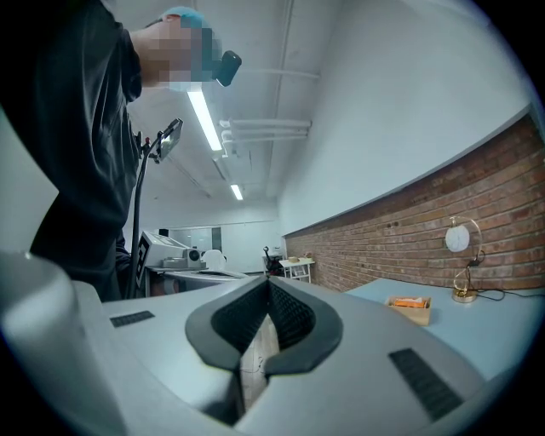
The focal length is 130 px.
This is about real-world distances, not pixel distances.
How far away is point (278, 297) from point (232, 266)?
16.612 ft

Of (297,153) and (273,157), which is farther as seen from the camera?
(273,157)

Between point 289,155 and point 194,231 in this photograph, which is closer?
point 289,155

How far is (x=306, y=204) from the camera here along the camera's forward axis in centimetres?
219.9

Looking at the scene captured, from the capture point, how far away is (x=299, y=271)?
91.21 inches

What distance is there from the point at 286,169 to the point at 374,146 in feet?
8.78

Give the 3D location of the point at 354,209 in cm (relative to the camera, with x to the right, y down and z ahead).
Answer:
(88.7, -3.6, 121.1)

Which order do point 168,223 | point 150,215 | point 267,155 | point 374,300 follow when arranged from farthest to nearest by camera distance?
1. point 168,223
2. point 150,215
3. point 267,155
4. point 374,300

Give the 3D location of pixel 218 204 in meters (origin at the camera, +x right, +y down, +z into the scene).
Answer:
(-2.087, -0.345, 4.953)

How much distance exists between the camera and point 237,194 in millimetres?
4101

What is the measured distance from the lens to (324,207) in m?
1.60

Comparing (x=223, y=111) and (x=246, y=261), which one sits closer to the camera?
(x=223, y=111)

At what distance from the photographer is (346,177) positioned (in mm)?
1123

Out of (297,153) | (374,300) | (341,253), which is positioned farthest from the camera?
(297,153)

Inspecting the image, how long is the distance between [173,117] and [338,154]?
262.0 centimetres

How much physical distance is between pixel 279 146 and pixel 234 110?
3.759 feet

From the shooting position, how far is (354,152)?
0.95 m

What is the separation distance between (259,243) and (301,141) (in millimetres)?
3744

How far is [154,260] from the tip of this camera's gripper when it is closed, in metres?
0.16

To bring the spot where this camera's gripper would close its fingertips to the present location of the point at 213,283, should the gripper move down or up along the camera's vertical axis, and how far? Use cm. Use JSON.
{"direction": "down", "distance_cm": 2.0}

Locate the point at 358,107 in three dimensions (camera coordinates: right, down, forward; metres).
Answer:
(0.734, -0.877, 0.757)

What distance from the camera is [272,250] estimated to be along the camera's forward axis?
439.0 centimetres

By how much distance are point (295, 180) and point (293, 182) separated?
19.6cm

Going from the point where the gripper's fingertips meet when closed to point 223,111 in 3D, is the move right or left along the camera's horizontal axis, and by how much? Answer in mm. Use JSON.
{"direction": "left", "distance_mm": 737}

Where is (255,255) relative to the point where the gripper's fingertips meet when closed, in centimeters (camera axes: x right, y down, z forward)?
(-56.5, 153.5, 453.5)

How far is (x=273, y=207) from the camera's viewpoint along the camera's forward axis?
5.08 metres

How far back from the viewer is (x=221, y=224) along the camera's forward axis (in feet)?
15.78
